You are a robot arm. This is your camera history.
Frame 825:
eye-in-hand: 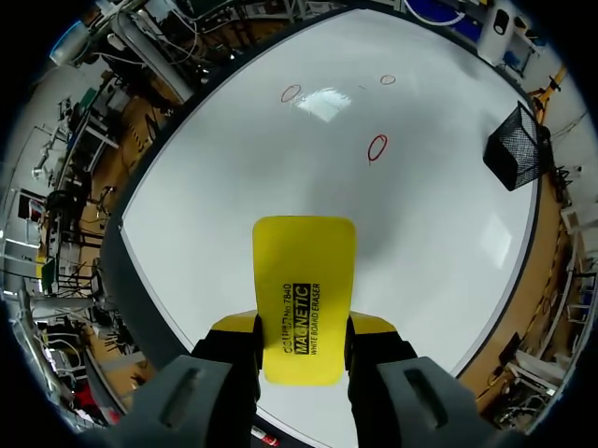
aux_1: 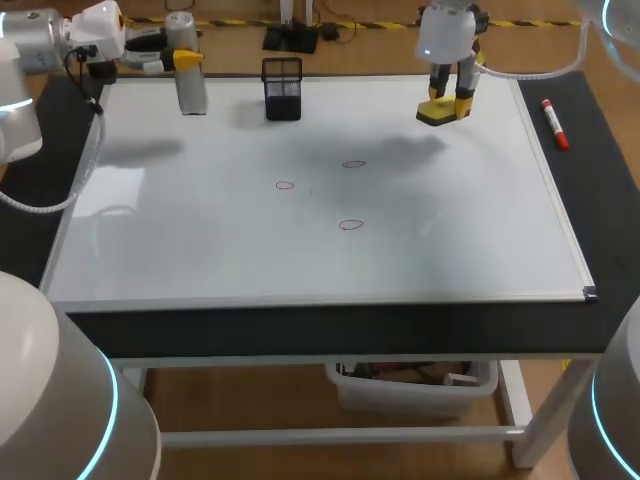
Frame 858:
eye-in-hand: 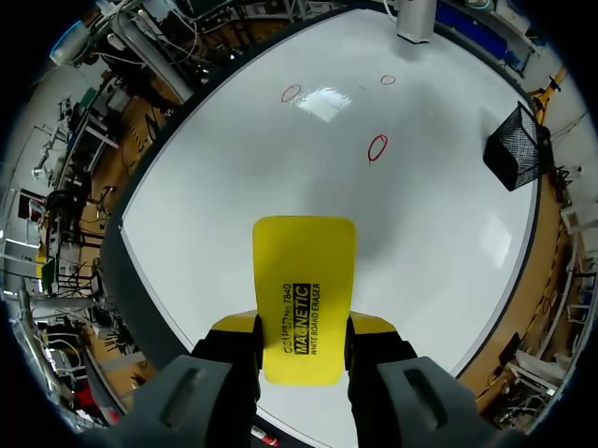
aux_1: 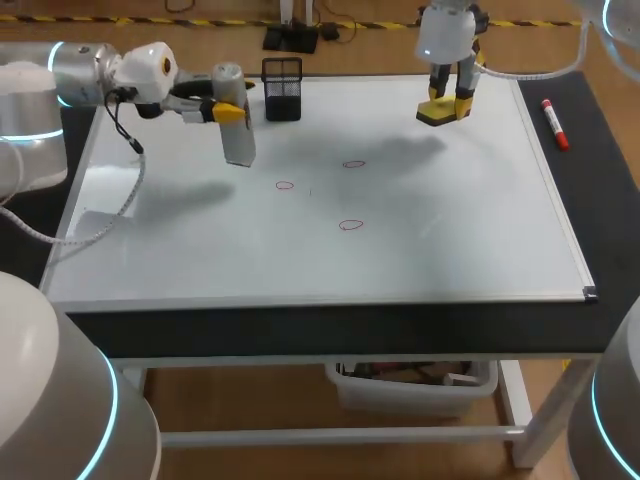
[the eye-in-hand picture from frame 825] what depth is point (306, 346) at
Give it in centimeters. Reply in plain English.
From where the picture was taken, point (306, 346) is about 9.0 cm away.

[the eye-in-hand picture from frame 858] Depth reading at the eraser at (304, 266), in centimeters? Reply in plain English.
Seen from the camera, the eraser at (304, 266) lies at a depth of 8.9 cm.

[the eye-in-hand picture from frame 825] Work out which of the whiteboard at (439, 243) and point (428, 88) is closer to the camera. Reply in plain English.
Comparing the whiteboard at (439, 243) with point (428, 88), the nearer to the camera is the whiteboard at (439, 243).

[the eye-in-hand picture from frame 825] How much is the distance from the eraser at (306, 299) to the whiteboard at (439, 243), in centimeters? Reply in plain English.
The direct distance between the eraser at (306, 299) and the whiteboard at (439, 243) works out to 17.3 cm.

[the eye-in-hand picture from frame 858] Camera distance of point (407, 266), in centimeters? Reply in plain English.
Point (407, 266) sits 18.2 cm from the camera.

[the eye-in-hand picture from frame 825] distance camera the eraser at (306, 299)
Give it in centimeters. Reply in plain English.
Seen from the camera, the eraser at (306, 299) lies at a depth of 9.0 cm.

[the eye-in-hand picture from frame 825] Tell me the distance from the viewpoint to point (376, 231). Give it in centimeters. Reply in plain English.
The distance from the camera to point (376, 231) is 19.3 cm.

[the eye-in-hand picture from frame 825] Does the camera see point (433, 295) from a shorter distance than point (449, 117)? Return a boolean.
True

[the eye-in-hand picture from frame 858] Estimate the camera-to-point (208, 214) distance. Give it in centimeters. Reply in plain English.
Measured from the camera, point (208, 214) is 23.1 cm away.

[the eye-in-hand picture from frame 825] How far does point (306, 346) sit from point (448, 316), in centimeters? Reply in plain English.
Between point (448, 316) and point (306, 346), the distance is 18.2 cm.

